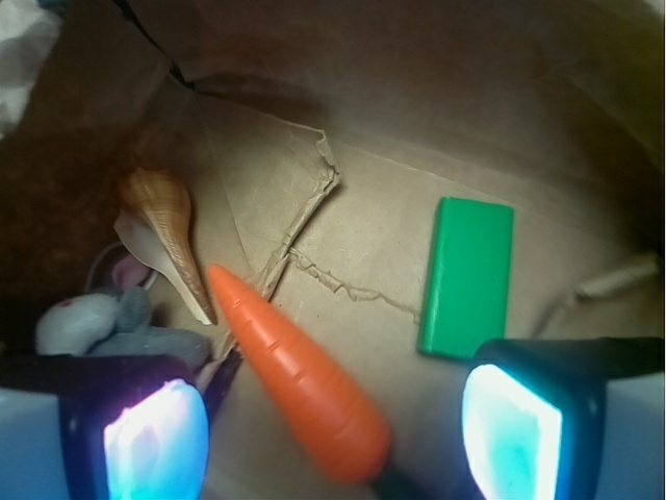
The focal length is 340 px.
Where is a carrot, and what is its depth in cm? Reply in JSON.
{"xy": [336, 422], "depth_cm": 11.9}
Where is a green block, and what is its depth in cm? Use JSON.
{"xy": [463, 317], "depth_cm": 12.7}
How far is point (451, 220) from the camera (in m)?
0.136
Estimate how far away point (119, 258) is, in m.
0.157
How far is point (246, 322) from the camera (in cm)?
13.0
